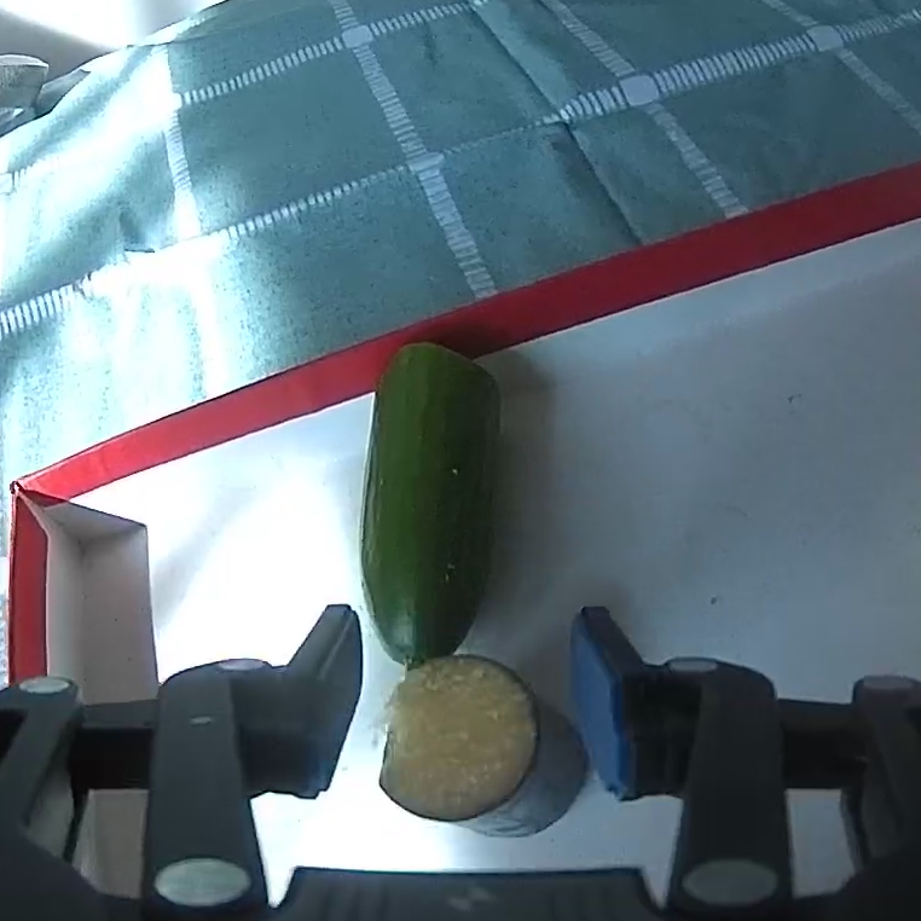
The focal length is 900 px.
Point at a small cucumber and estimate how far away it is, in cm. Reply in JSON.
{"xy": [433, 432], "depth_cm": 21.7}
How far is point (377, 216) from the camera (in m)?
0.314
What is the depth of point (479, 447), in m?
0.220
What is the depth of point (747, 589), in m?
0.211
